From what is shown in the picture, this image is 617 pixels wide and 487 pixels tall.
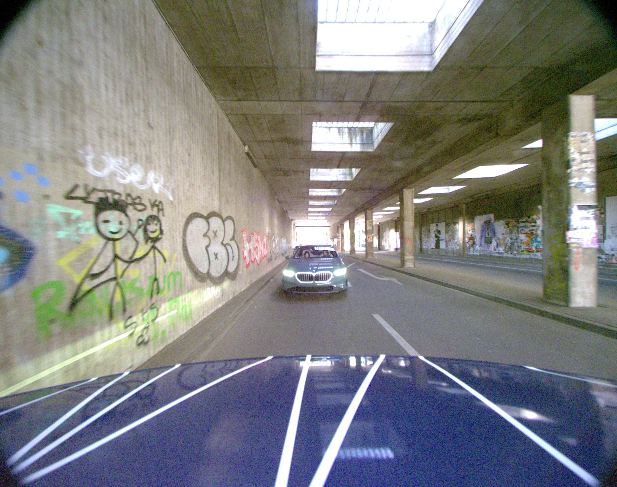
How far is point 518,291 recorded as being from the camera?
6688 mm

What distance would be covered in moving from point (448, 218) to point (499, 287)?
52.6 ft

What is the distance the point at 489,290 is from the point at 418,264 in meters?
8.53

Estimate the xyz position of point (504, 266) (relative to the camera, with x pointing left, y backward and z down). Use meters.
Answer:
(-11.94, -13.24, 1.42)

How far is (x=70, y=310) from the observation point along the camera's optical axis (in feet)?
6.37

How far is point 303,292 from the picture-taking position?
18.4ft

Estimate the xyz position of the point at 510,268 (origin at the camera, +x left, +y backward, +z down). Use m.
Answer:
(-11.44, -12.28, 1.44)

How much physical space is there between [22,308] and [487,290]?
889 centimetres

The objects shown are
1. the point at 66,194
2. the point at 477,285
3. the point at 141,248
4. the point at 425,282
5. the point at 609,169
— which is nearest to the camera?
the point at 66,194

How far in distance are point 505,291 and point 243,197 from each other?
850cm

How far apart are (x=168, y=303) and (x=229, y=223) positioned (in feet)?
9.97

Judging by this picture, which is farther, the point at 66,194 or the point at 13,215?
the point at 66,194

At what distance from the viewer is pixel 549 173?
14.5 ft

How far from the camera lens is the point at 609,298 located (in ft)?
18.9

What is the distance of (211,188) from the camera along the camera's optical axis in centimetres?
488

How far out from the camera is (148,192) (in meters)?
2.96

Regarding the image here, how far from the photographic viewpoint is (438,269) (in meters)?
12.1

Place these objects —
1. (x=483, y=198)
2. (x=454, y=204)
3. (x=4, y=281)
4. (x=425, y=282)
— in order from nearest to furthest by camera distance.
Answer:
(x=4, y=281) < (x=425, y=282) < (x=483, y=198) < (x=454, y=204)

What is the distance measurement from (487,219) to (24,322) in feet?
69.6

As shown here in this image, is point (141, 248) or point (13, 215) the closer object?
point (13, 215)

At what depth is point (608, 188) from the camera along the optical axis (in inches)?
380

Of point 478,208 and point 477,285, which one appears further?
point 478,208

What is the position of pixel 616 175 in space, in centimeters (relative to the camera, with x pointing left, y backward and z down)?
(-1329, -941, -293)
